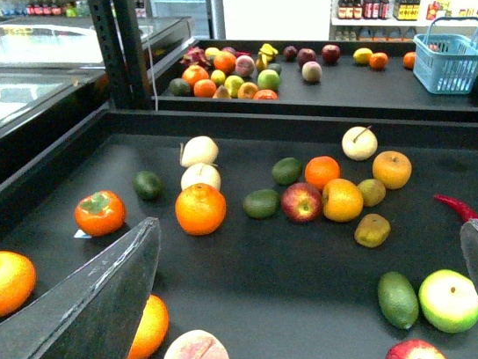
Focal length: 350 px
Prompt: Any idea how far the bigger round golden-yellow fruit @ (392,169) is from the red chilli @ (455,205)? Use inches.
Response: 5.8 in

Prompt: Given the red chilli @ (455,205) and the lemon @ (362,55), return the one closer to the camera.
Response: The red chilli

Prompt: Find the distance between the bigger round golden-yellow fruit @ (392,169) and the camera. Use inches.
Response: 30.6 in

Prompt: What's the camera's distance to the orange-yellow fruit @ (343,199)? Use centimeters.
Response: 69.0 cm

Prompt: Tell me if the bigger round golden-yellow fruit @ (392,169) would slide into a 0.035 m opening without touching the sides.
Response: No

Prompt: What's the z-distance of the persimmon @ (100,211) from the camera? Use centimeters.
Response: 64.9 cm

